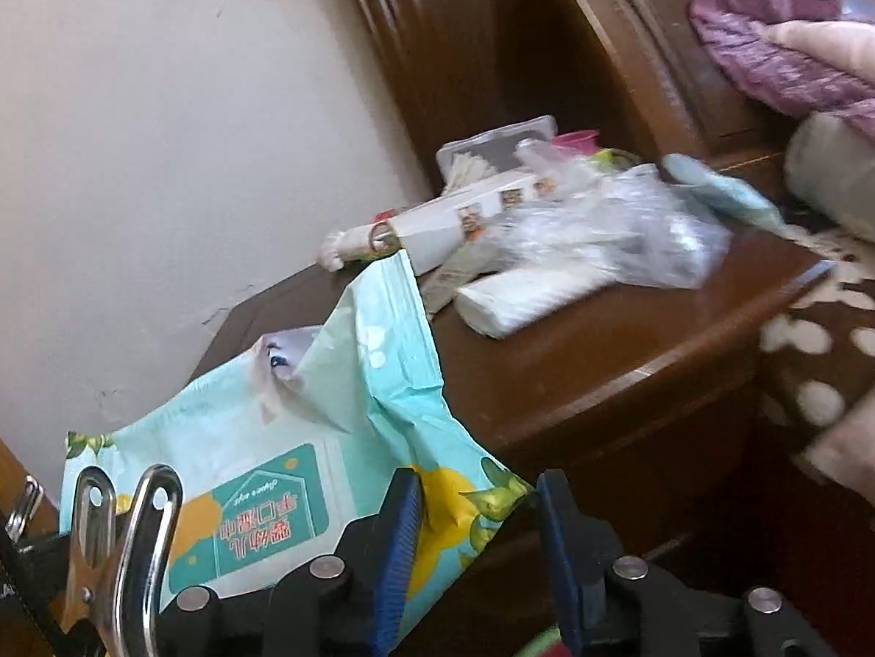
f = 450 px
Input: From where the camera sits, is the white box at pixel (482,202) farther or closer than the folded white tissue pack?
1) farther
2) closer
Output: 1) farther
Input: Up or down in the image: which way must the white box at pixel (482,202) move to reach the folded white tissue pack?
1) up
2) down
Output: 2) down
